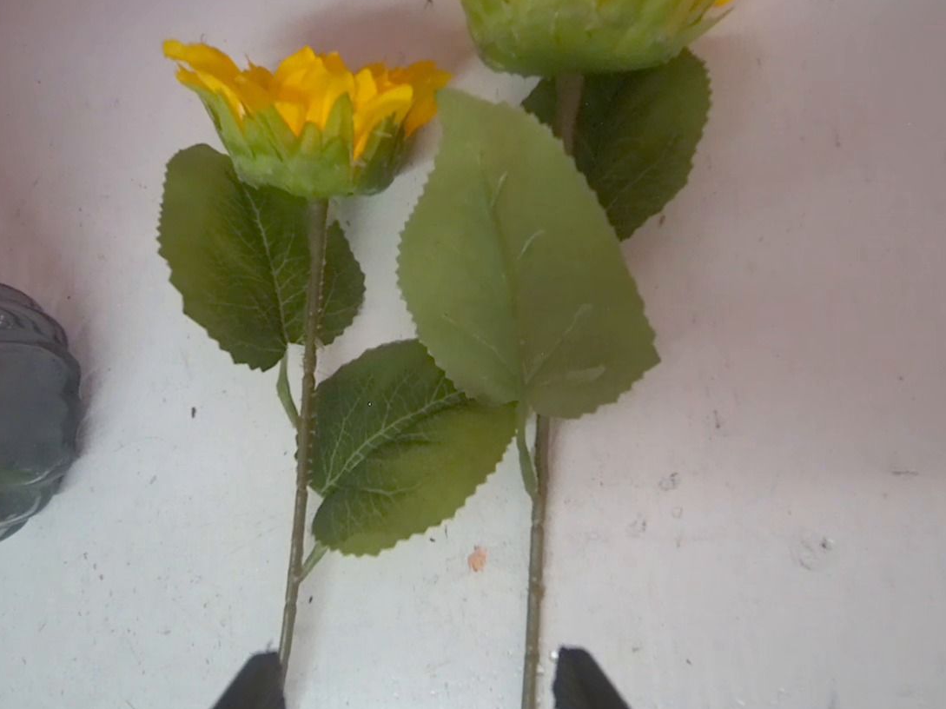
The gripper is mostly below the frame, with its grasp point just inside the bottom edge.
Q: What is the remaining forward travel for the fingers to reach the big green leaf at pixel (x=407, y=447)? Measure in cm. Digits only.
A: 8.5
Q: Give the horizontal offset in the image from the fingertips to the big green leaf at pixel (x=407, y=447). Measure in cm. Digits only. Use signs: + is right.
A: -0.6
